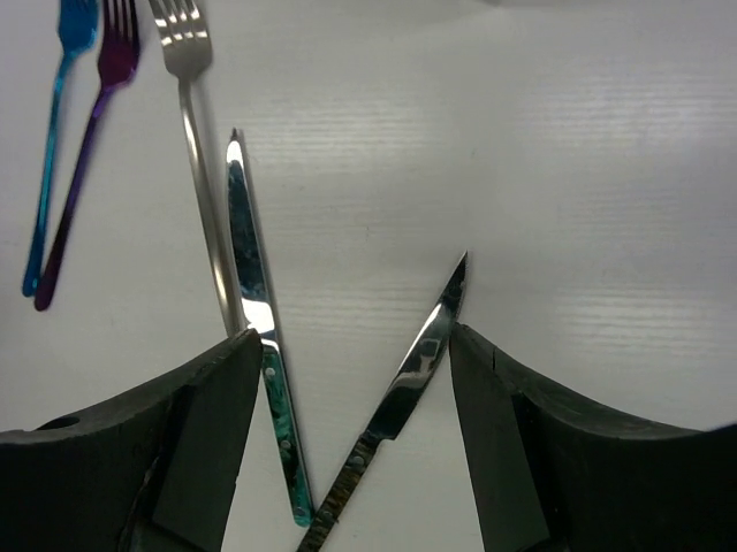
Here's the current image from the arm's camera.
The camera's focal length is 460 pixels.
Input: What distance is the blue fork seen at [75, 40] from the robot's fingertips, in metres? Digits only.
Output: 0.238
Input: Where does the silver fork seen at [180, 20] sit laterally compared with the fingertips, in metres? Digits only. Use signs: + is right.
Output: -0.092
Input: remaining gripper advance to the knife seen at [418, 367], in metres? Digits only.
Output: 0.039
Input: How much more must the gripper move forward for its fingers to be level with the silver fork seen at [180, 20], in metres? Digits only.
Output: 0.170
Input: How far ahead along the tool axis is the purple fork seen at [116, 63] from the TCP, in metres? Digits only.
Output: 0.165
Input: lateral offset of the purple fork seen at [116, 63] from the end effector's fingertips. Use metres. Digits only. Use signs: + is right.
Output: -0.131
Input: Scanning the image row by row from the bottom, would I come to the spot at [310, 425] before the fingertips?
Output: yes
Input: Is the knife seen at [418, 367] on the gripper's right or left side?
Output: right
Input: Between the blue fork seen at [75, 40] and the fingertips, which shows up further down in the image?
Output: the fingertips
